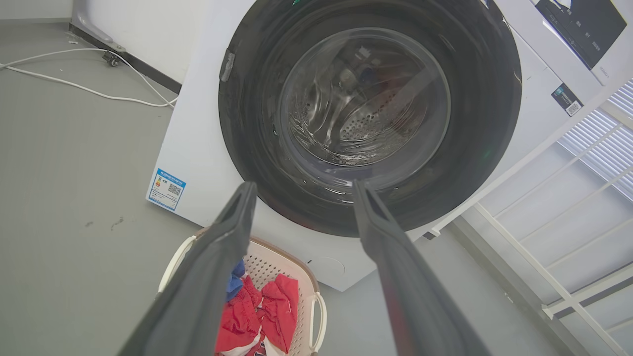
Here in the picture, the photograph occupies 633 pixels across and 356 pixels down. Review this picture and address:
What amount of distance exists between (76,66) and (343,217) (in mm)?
1090

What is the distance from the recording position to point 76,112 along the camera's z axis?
27.87 inches

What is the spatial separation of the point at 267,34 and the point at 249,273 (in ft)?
1.715

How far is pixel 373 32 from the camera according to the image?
0.374 meters

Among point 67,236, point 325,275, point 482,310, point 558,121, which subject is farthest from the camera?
point 482,310

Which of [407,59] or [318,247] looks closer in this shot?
[407,59]

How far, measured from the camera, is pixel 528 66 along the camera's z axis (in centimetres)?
37.5

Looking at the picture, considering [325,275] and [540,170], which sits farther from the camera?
[540,170]

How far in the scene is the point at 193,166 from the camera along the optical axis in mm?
533

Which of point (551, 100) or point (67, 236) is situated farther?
point (67, 236)

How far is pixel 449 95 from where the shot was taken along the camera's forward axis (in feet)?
1.295

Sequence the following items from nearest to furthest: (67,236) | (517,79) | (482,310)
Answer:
(517,79) → (67,236) → (482,310)

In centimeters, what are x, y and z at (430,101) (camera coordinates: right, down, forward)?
(20.5, -12.2, 42.2)

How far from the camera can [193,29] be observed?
3.005 ft

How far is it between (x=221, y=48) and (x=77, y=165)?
531 millimetres

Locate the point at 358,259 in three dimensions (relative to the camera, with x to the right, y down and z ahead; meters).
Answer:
(0.121, 0.237, 0.650)

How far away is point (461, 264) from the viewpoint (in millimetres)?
1349

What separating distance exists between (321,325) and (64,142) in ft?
2.611

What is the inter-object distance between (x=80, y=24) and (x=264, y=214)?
43.44 inches

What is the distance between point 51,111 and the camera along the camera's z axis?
658mm

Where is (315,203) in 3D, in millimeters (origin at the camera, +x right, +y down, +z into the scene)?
(4, 69, 508)

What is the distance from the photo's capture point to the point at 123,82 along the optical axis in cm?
91.9

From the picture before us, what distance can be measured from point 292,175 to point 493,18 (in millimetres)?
402
